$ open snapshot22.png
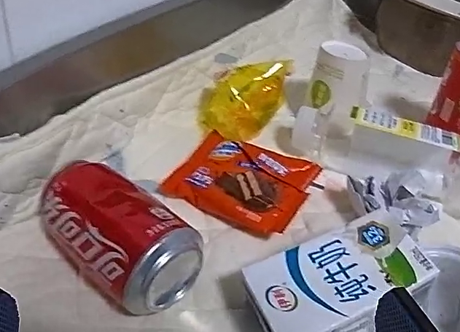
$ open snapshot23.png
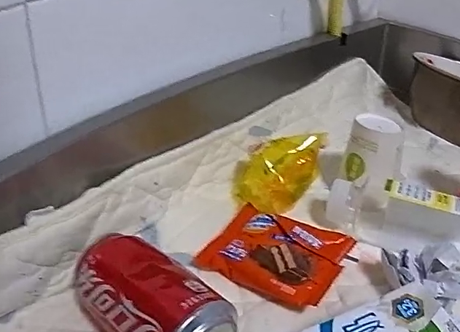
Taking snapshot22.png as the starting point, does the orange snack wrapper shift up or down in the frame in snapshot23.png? down
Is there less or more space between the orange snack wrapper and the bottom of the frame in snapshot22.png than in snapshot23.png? more
